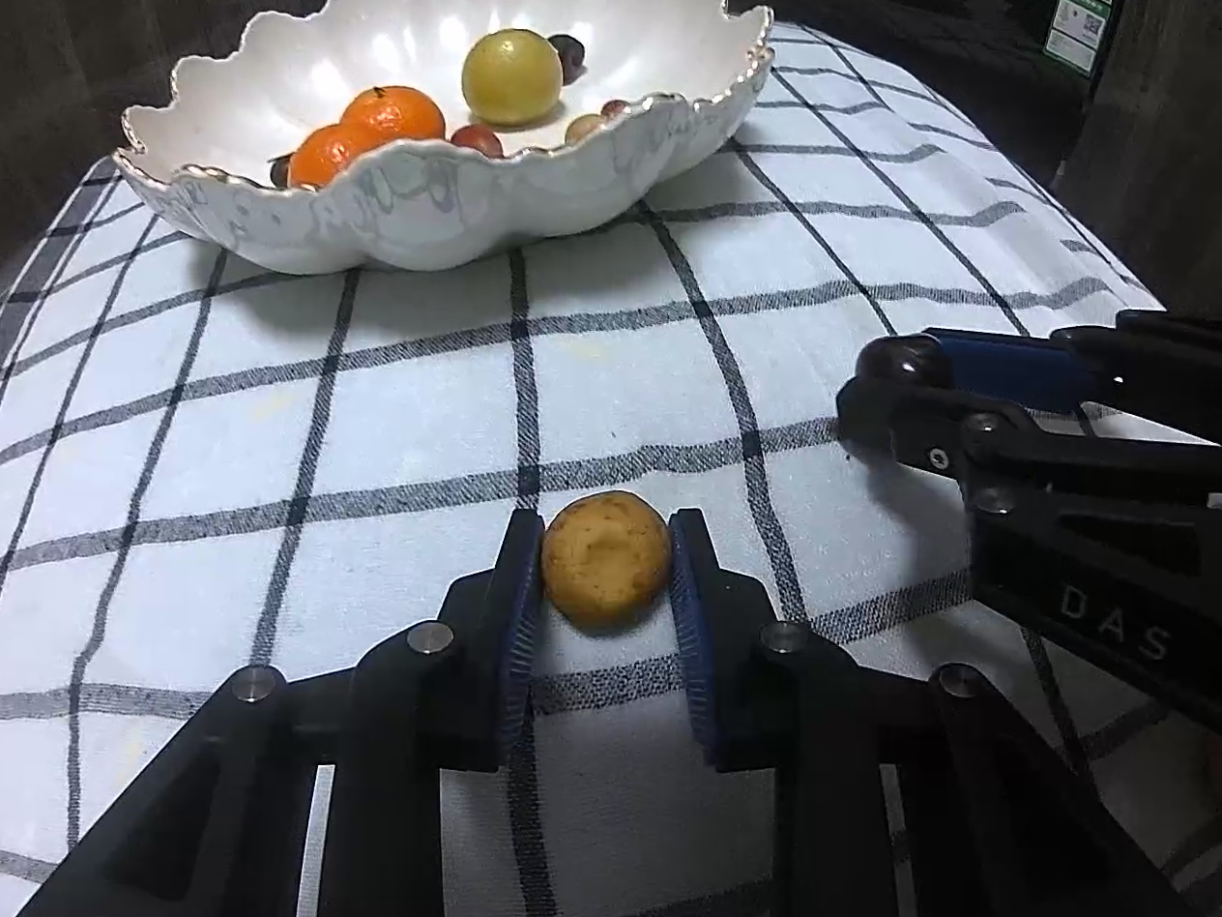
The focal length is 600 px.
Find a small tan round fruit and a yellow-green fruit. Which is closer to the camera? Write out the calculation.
Small tan round fruit: pixel (609, 545), depth ≈ 10.5 cm
Yellow-green fruit: pixel (512, 73), depth ≈ 23.7 cm
Depths: 10.5 < 23.7
Answer: small tan round fruit
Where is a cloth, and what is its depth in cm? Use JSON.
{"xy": [201, 466], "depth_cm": 14.7}
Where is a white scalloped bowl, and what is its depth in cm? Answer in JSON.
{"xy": [410, 204], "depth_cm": 13.9}
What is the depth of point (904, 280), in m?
0.197
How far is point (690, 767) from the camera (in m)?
0.100
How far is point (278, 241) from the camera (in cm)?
14.9
